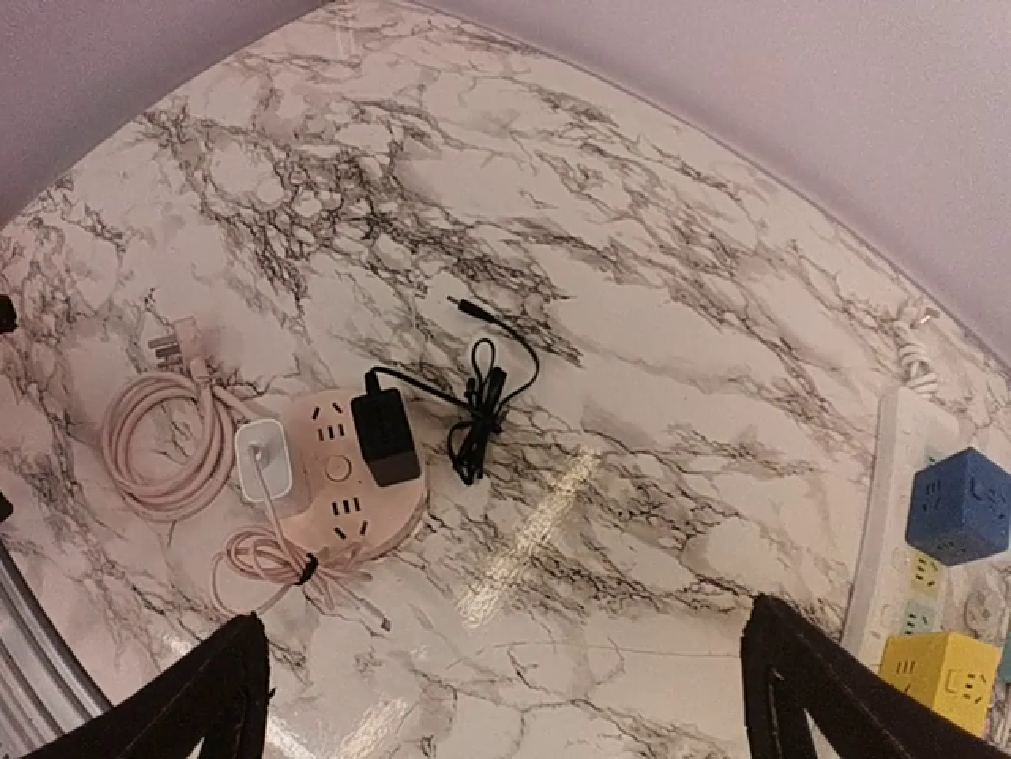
Should a centred tool travel away from or towards the right side of the frame to grab the white plug seen at <261, 438>? away from
Does dragging the white plug seen at <261, 438> leftward take it away from the middle of the image? yes
